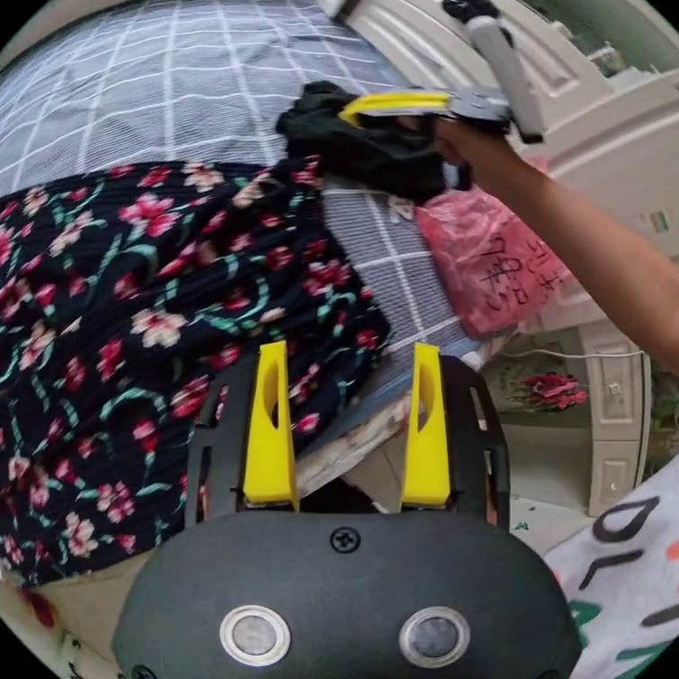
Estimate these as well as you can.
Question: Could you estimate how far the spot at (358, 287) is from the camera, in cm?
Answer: 41.9cm

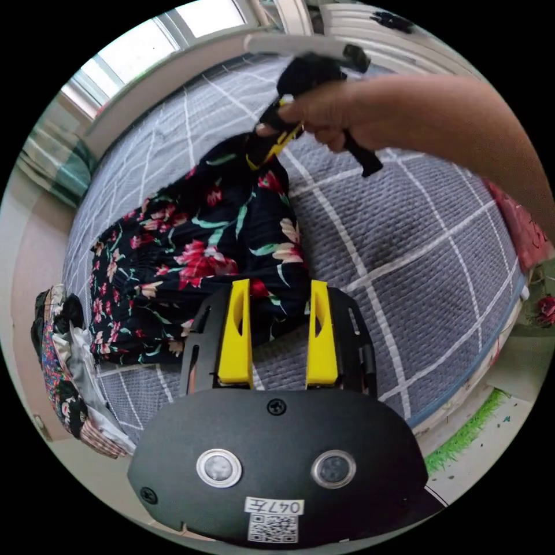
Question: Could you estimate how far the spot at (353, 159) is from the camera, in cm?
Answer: 21.1cm

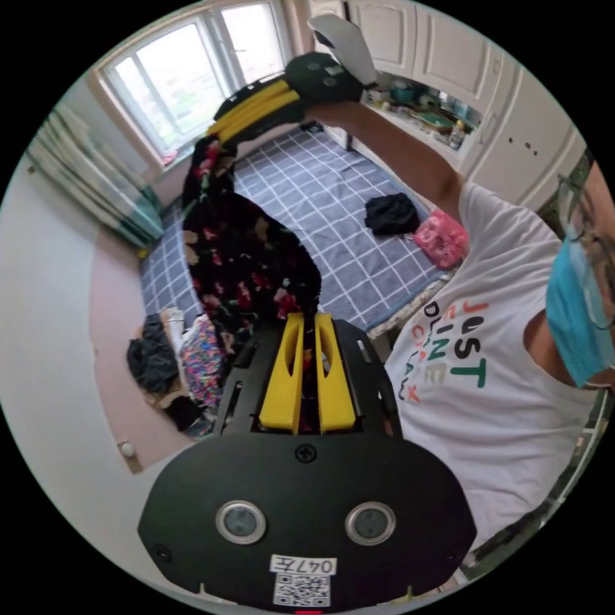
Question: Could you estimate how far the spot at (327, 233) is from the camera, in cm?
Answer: 117.5cm

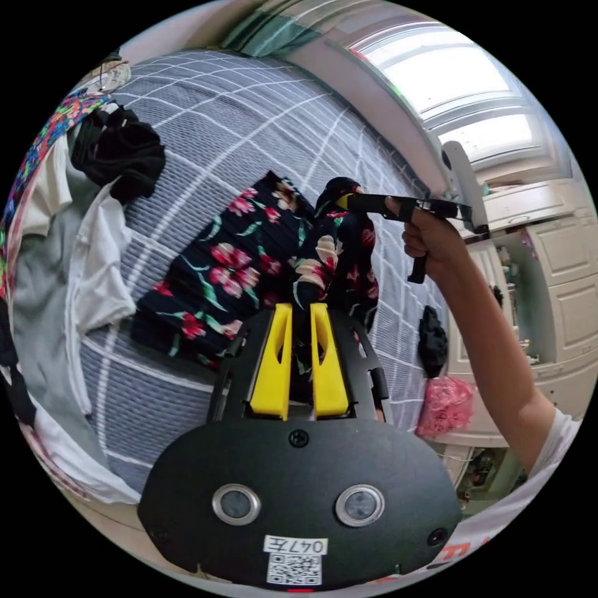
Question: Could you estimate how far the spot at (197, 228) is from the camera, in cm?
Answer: 22.2cm

